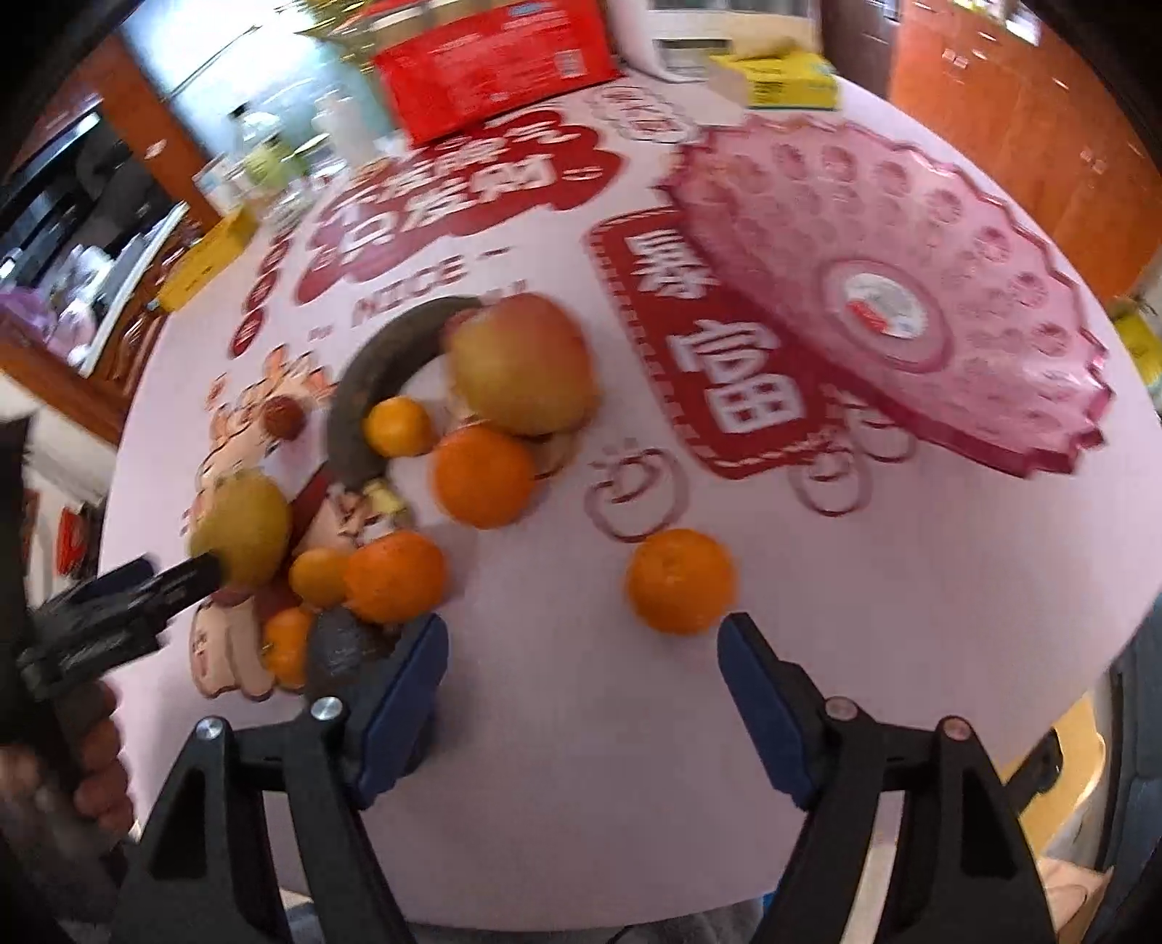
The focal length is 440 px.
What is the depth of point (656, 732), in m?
0.161
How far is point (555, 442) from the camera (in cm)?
21.1
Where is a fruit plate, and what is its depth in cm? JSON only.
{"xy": [908, 291], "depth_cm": 20.1}
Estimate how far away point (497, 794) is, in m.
0.161
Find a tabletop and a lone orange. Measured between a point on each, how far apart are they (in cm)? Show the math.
Tabletop: at (582, 763), depth ≈ 16.1 cm
Lone orange: at (680, 579), depth ≈ 14.7 cm
Gap across the image ≈ 8.9 cm
Depth gap = 16.1 − 14.7 = 1.4 cm
Total distance = √(gap across the image² + depth gap²) = √(8.9² + 1.4²) = 9.0 cm
